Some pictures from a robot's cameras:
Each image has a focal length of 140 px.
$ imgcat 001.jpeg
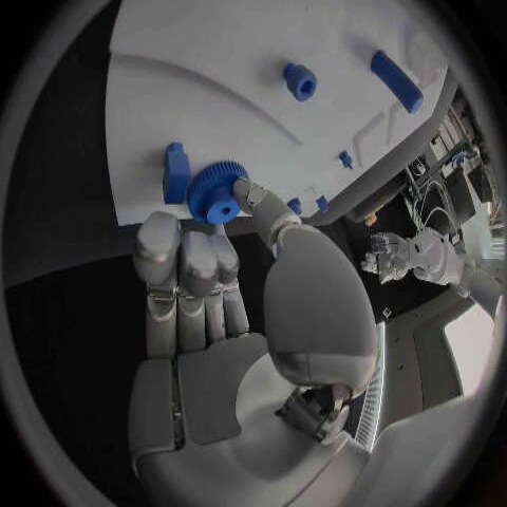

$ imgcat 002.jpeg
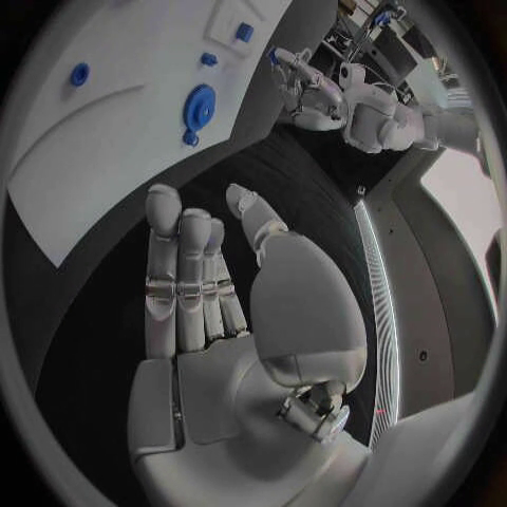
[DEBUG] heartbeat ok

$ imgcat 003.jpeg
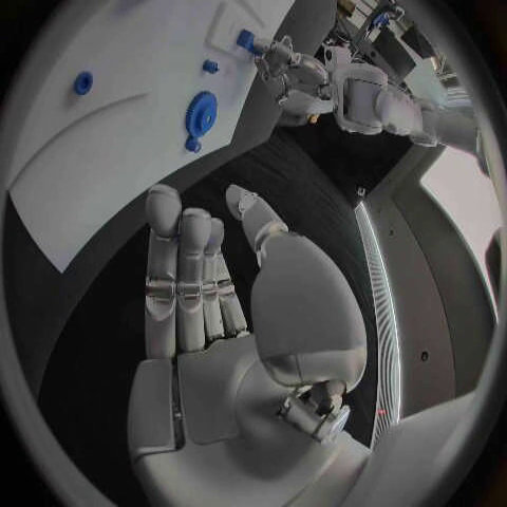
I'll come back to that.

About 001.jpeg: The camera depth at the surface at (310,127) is 0.094 metres.
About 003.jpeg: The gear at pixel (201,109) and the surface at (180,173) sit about 0.113 metres from each other.
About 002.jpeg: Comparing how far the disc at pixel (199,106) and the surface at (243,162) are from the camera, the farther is the surface at (243,162).
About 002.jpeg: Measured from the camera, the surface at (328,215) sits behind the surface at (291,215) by 0.375 metres.
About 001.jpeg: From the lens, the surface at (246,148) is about 0.099 metres away.
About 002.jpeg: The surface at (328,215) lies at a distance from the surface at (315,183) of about 0.449 metres.
